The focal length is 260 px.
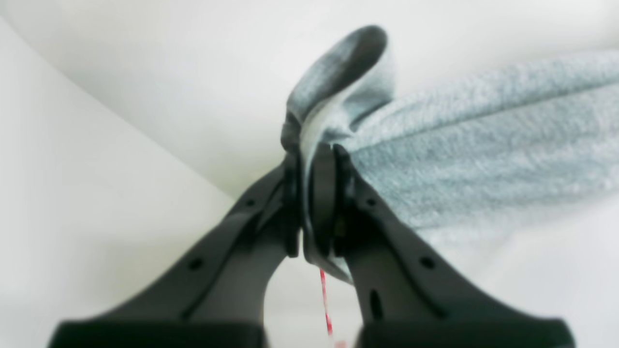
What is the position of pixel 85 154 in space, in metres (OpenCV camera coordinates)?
(-0.383, -0.037, 0.434)

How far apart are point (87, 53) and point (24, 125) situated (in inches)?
6.14

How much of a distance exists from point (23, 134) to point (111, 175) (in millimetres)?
123

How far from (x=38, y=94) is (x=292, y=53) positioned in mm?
411

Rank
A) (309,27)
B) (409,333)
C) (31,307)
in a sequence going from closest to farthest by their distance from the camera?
1. (409,333)
2. (31,307)
3. (309,27)

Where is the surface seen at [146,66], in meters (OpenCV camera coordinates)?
(-0.300, -0.198, 0.466)

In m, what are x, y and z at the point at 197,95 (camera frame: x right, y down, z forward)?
(-0.229, -0.159, 0.513)

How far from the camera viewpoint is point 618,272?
16.73 inches

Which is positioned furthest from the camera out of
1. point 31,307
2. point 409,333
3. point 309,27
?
point 309,27

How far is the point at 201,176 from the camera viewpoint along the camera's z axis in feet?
2.137

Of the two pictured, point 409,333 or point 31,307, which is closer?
point 409,333

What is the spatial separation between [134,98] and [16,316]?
0.379 meters

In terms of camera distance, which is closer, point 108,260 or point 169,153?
point 108,260

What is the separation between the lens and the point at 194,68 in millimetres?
476

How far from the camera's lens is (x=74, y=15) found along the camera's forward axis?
1.330 feet

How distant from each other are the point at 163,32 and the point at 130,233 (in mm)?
347

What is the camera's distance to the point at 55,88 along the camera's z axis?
1.407 feet

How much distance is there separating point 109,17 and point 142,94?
5.12 inches

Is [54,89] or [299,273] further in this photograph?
[299,273]

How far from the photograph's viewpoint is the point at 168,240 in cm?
51.1

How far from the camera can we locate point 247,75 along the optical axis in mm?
492

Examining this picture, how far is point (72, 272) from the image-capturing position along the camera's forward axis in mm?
366

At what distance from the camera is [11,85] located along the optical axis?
376 mm
